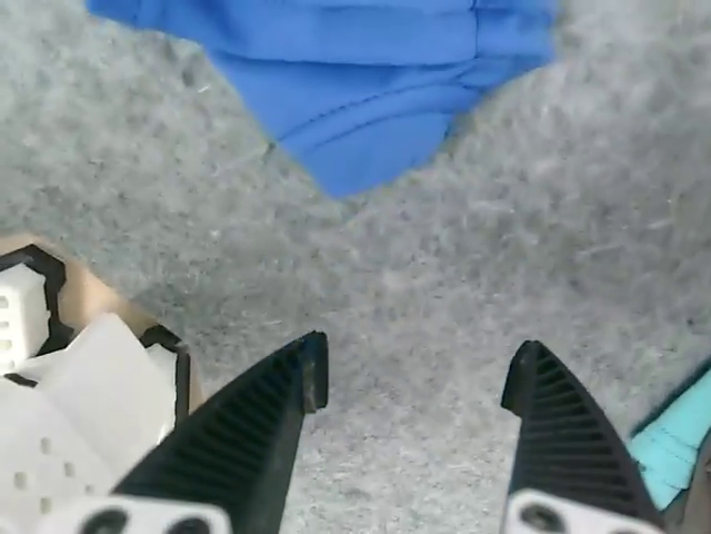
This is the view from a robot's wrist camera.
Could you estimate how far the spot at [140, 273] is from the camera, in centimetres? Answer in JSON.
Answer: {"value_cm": 18.6}
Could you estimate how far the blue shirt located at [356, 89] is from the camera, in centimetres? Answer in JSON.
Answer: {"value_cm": 16.4}
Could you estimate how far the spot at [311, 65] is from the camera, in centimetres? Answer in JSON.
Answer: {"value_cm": 16.1}
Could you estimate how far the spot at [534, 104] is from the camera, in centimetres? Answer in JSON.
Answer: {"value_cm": 16.9}
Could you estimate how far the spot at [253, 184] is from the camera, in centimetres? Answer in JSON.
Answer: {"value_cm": 17.5}
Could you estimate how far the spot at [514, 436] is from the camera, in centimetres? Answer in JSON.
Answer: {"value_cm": 22.5}
